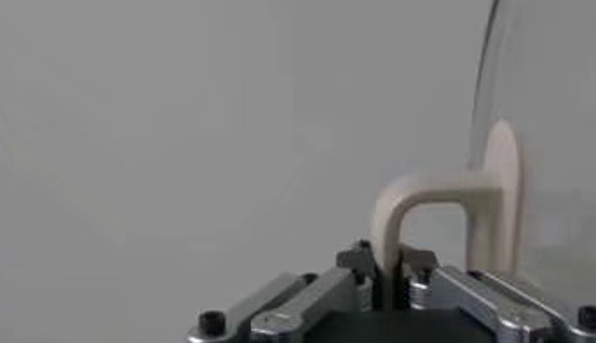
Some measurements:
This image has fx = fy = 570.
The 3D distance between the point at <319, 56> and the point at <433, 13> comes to 12.3 centimetres.
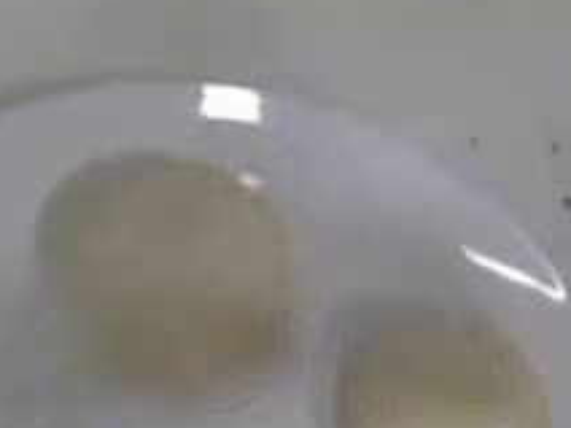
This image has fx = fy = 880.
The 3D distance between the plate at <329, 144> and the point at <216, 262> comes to 6.8 centimetres.
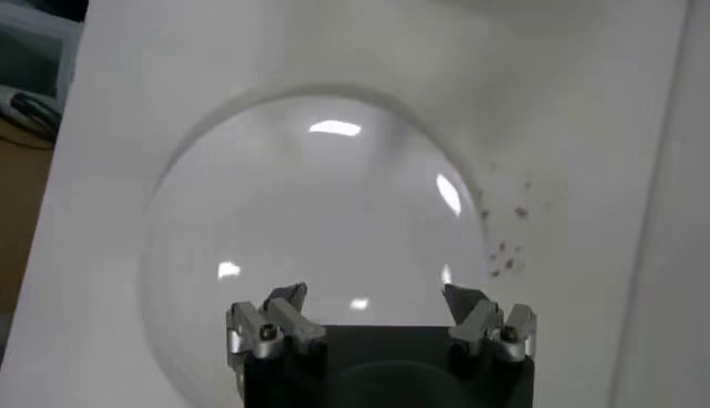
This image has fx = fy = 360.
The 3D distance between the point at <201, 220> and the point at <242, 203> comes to 3.9 centimetres.
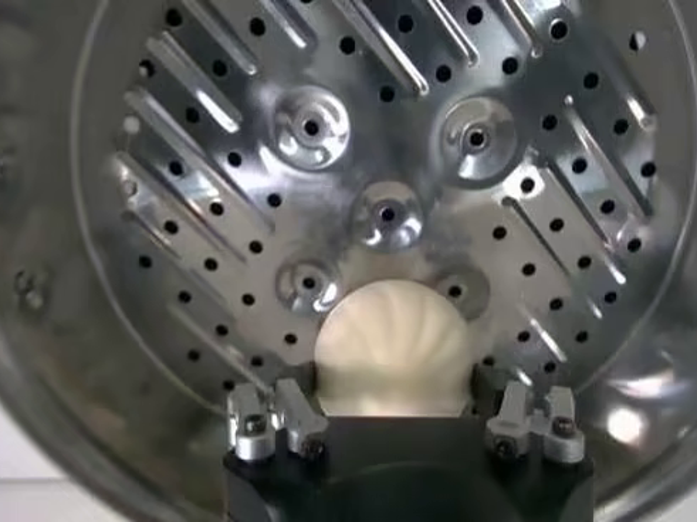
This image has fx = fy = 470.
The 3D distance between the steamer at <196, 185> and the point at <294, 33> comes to 7.8 centimetres.
